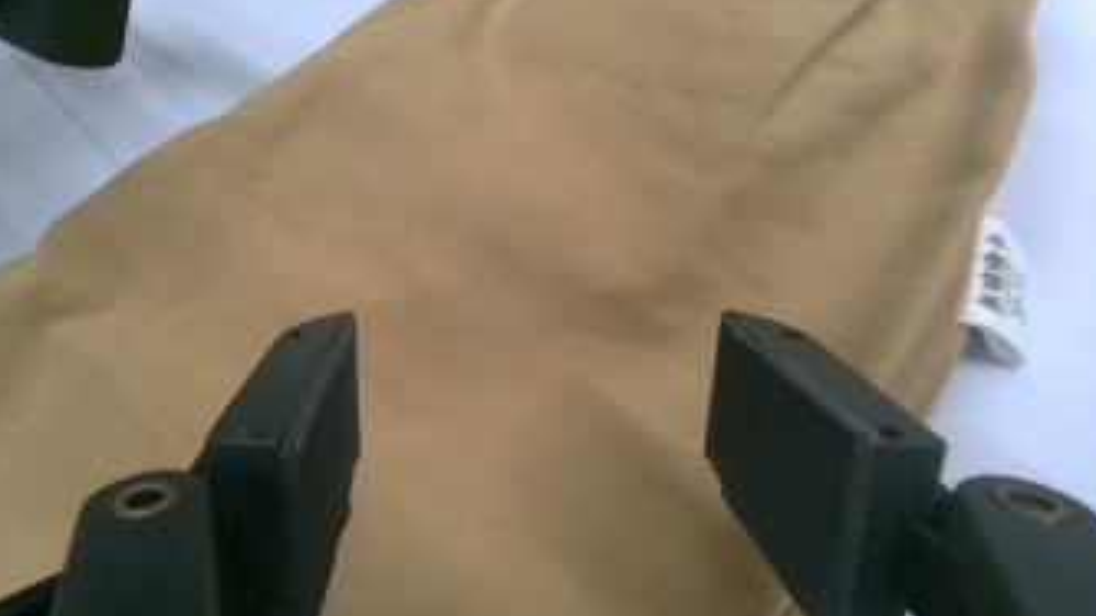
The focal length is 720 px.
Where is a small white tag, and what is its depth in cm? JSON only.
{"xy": [995, 317], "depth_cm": 13.4}
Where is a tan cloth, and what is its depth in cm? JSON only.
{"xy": [646, 130], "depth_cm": 14.7}
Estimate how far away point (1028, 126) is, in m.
0.16
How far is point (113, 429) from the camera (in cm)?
14.8
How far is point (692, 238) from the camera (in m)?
0.14
